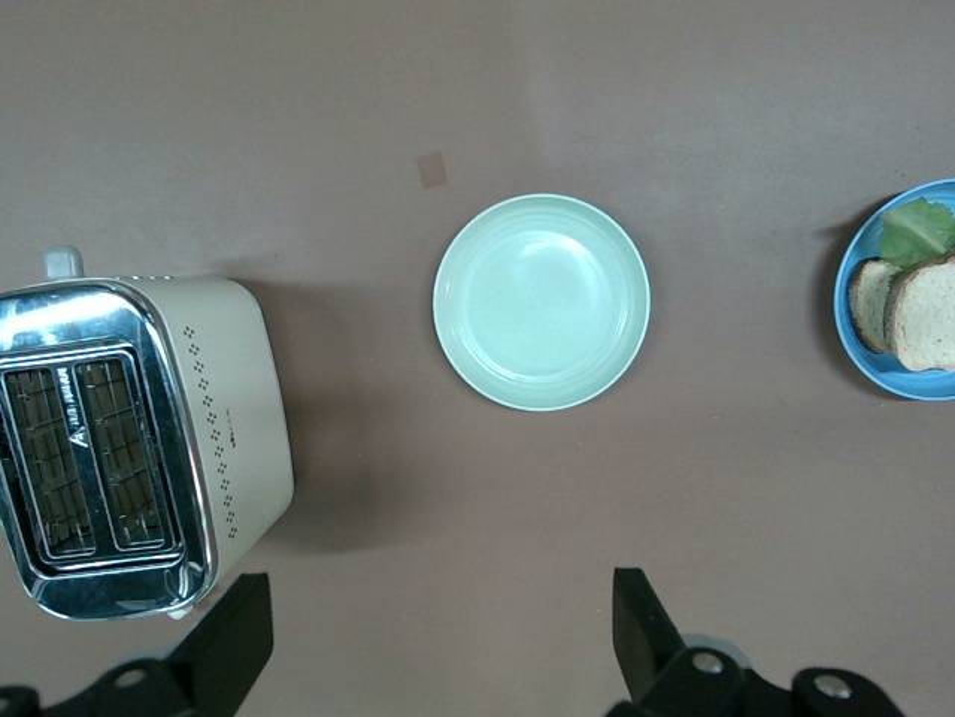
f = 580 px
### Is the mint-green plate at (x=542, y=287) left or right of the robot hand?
right

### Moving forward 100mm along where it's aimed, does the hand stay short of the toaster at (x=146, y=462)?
yes

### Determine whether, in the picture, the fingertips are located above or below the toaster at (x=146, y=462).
below

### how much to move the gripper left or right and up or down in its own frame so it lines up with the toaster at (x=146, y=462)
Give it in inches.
left: 8.9in, then down: 1.1in

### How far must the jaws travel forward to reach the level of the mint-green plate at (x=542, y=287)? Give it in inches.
15.4in

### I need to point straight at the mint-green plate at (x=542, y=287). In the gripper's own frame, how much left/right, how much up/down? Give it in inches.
right: 2.6in, then up: 4.0in

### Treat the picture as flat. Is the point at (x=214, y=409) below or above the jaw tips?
above

